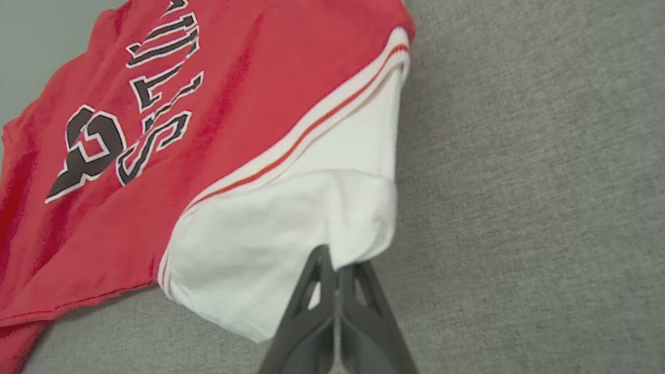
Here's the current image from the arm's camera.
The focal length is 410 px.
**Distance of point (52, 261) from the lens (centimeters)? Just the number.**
25.9

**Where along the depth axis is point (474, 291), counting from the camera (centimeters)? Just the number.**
13.8

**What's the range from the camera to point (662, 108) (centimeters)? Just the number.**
12.8

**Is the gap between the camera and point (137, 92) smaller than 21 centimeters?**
No

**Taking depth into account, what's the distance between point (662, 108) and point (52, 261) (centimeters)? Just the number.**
32.3

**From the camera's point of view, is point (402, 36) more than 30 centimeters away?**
No

